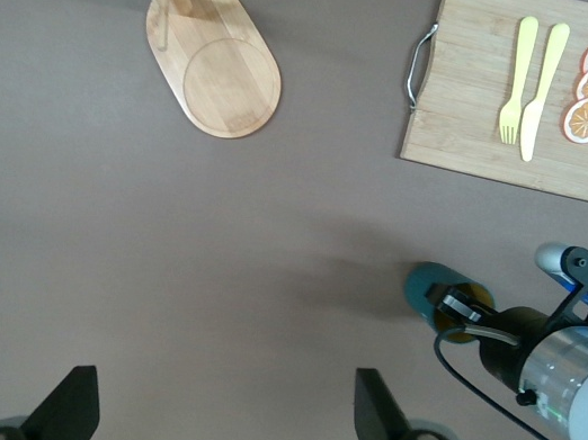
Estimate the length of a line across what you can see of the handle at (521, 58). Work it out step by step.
Physical size ≈ 9.7 cm
Edges: (515, 95), (530, 17)
Size in pixels = √((530 - 515)² + (95 - 17)²) = 79 px
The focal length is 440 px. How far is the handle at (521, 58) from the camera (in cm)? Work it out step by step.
Depth = focal length · physical size / size in pixels = 440 · 9.7 / 79 = 54.0 cm
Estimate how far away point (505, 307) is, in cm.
62.6
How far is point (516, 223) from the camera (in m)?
0.608
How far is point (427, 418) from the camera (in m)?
0.653
